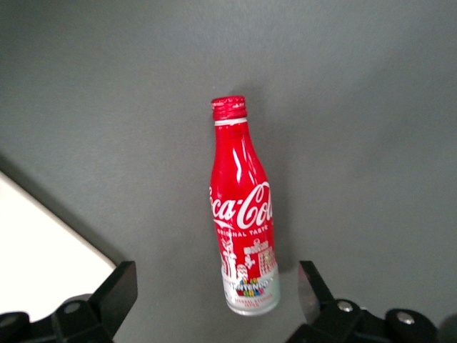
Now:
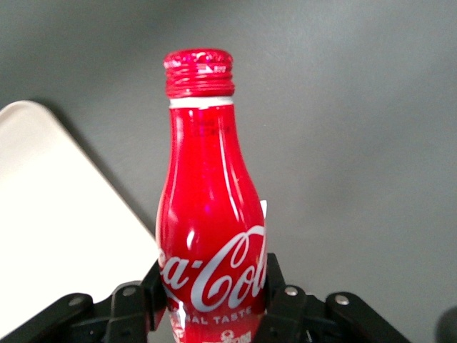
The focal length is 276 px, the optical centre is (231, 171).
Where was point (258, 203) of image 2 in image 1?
moved
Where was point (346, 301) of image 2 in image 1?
on the gripper
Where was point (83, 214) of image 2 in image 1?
[4, 247]
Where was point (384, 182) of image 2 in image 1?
[390, 132]
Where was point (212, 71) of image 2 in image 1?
moved
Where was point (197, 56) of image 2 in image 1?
moved
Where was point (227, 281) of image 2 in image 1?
moved
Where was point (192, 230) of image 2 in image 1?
moved
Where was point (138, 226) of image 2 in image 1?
[78, 250]
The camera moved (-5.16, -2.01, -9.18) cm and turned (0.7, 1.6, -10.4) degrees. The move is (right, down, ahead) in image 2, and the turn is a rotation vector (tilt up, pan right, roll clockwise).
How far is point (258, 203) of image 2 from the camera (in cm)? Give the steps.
Match in image 1: it moved, so can't triangulate
Estimated depth ≈ 12.0 cm
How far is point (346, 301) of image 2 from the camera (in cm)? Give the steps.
Match in image 1: it moves with the camera, so can't triangulate
Estimated depth ≈ 9.6 cm
